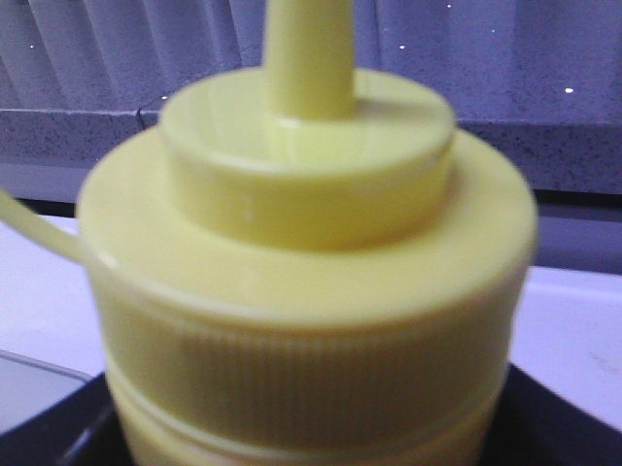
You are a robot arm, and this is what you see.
- In the left-right direction, how far is the bottle from the fingers?
- left by 0.3 cm
- Tell me the distance from the viewpoint to the bottle.
Options: 6.8 cm | 3.2 cm
- 6.8 cm
- How much up or down, in tool terms, separates the jaws' aim from the bottle?
Options: down by 4.3 cm | up by 4.3 cm
- up by 4.3 cm
